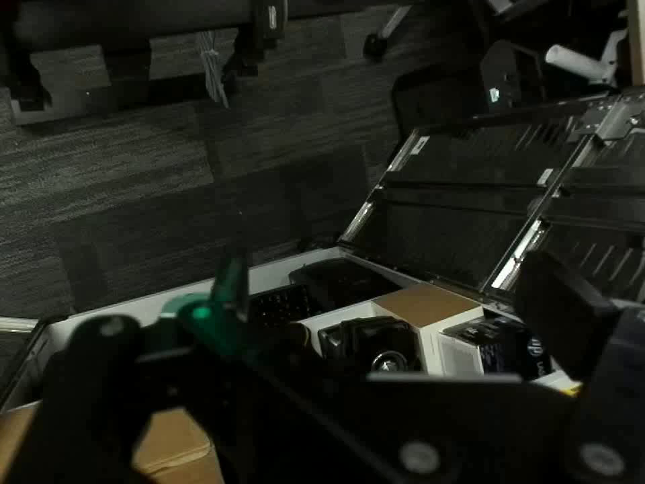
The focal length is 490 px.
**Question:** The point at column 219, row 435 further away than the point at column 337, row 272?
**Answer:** no

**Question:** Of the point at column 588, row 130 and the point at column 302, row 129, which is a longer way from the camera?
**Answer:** the point at column 302, row 129

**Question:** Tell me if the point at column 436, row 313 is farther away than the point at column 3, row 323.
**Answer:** no

